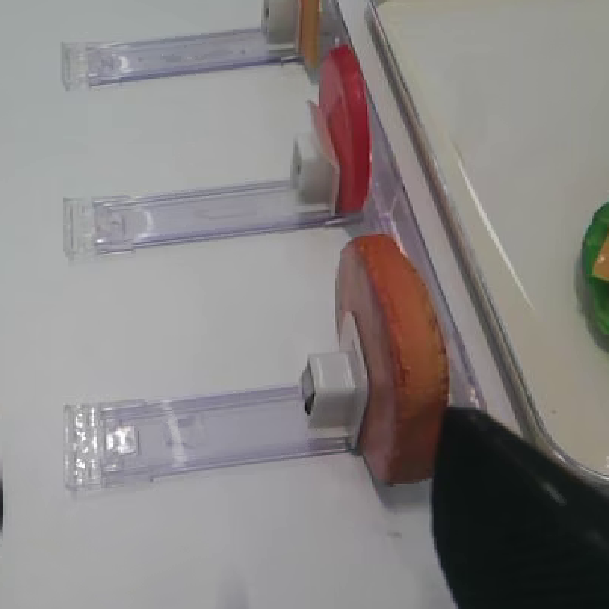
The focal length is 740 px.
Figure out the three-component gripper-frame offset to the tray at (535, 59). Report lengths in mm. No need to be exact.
200 mm to the right; 20 mm up; 361 mm forward
